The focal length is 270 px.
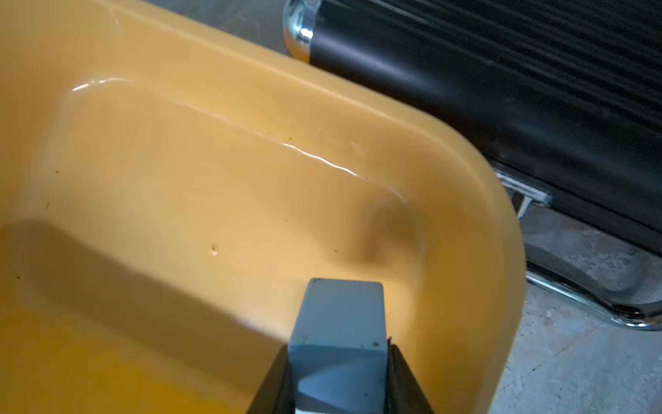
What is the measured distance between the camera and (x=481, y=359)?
0.08 m

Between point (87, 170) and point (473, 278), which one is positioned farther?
point (87, 170)

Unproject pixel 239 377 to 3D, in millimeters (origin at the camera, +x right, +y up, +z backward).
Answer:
(-50, -88, -148)

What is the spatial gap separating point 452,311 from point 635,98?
84mm

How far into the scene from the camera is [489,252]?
0.09 m

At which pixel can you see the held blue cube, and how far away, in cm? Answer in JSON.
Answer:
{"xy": [339, 322], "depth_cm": 8.5}

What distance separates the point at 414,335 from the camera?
127 mm

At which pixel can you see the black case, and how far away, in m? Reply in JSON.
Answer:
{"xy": [524, 75], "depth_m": 0.078}

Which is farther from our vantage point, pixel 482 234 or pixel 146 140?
pixel 146 140

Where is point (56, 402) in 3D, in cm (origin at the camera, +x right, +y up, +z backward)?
(-12.0, -8.0, -11.8)

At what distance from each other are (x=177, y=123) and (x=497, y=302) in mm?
166

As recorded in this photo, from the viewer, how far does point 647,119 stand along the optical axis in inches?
2.98

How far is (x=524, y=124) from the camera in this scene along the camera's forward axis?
0.08m

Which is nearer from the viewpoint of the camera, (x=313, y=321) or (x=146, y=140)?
(x=313, y=321)

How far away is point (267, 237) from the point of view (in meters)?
0.15

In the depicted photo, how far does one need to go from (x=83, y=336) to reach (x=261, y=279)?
0.10 meters

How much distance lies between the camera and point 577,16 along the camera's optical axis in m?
0.08

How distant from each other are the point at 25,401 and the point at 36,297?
2.37 inches

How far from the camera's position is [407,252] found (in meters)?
0.14
